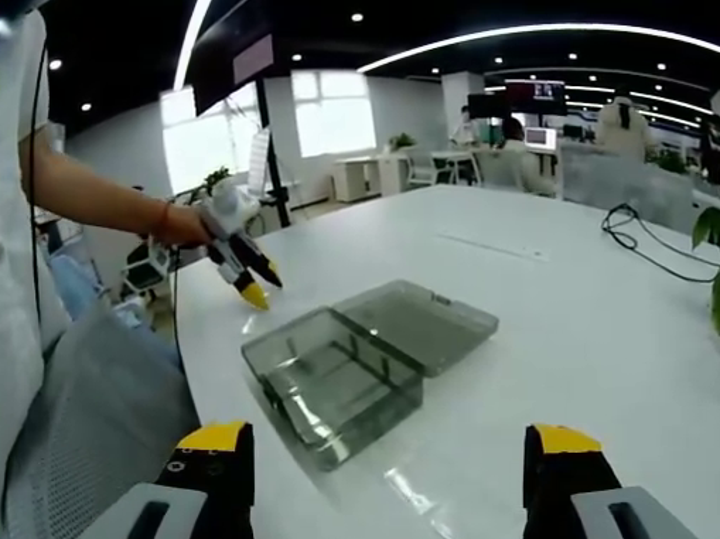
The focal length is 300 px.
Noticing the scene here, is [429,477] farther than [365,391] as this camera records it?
No

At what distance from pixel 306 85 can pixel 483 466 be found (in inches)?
233.56

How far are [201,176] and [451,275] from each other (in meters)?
4.955

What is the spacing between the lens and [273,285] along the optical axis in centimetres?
54.8

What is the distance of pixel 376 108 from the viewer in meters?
5.529

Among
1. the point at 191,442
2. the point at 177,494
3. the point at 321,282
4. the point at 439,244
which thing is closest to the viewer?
the point at 177,494

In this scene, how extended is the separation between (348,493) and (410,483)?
47 millimetres

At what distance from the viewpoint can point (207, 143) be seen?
4195 millimetres

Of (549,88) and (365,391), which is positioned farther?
(549,88)

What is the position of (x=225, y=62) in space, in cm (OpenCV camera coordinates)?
(-51.2, -76.7, 82.9)

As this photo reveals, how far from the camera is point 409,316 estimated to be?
0.343 meters

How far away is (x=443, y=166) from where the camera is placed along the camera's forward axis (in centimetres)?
355.3

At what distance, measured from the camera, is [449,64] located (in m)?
4.831

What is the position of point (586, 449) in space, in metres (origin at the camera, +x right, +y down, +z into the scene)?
(0.078, 0.062, 0.068)

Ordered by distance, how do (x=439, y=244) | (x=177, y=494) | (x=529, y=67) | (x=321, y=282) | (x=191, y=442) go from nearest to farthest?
1. (x=177, y=494)
2. (x=191, y=442)
3. (x=321, y=282)
4. (x=439, y=244)
5. (x=529, y=67)

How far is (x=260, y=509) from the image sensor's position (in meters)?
0.165

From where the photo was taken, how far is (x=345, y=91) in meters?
5.140

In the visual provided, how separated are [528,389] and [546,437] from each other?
182 mm

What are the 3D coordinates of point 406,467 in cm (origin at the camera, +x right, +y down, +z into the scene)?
(3.3, 15.1, 19.0)

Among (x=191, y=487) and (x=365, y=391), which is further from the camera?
(x=365, y=391)

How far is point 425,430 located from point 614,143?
2239 mm

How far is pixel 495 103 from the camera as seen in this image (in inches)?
118.21

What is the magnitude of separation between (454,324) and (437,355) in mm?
62
